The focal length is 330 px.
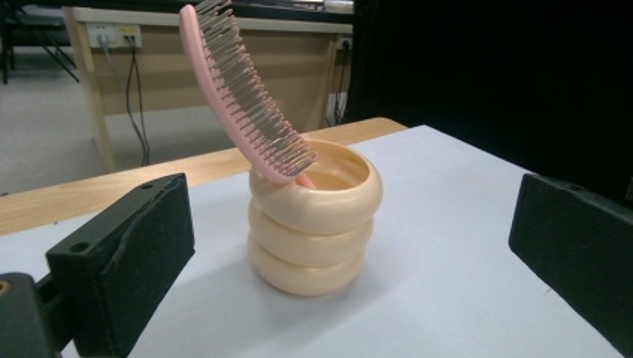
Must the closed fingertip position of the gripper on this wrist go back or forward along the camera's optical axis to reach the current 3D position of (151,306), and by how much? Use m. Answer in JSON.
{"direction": "back", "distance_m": 0.039}

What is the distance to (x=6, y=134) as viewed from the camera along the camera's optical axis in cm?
177.2

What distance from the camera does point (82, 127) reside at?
76.19 inches

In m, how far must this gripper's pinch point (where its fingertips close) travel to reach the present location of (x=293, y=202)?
0.108

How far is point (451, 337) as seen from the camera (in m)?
0.248

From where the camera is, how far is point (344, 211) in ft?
0.717

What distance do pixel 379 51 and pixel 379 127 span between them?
0.889m

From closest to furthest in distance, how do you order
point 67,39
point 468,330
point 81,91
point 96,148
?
point 468,330, point 96,148, point 81,91, point 67,39

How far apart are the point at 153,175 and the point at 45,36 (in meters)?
3.159

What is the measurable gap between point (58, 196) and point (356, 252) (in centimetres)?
33.6

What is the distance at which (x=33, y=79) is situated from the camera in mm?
2515

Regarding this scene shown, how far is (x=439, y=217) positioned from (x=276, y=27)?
1.435 meters

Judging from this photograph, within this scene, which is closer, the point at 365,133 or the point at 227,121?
the point at 227,121

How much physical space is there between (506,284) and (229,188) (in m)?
0.305

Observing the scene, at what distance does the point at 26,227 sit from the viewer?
1.013ft

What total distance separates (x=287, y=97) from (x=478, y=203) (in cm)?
154.7

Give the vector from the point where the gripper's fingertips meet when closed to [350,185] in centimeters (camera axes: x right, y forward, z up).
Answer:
(1.9, 16.5, -0.4)

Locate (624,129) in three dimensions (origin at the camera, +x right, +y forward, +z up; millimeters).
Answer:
(796, 831, 129)

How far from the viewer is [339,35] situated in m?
1.789

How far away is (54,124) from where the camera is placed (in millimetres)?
1933

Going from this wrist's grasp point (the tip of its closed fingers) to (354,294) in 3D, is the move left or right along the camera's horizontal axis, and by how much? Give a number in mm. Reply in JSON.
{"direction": "right", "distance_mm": 22}

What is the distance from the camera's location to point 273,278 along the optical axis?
254mm

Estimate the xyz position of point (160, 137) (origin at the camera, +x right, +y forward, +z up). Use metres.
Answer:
(-0.928, 1.920, 0.245)

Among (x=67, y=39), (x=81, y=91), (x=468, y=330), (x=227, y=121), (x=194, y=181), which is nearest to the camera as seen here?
(x=227, y=121)

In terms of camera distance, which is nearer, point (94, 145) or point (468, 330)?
point (468, 330)

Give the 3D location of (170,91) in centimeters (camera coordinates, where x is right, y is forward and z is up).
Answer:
(-64.5, 143.0, 38.7)

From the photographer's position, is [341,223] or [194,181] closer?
[341,223]
